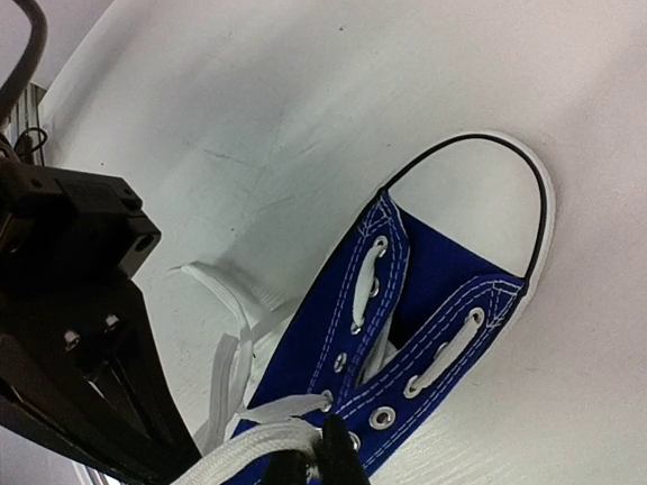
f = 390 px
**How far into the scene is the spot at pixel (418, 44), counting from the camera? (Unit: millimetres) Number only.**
207

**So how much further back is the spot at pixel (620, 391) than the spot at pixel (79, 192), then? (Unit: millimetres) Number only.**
40

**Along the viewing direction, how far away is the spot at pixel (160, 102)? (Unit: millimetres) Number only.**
298

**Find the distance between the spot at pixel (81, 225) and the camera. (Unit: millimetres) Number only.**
99

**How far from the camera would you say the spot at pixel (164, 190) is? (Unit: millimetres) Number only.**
277

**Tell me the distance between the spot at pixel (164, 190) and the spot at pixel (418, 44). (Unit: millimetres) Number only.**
208

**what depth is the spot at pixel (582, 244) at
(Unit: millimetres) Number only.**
159

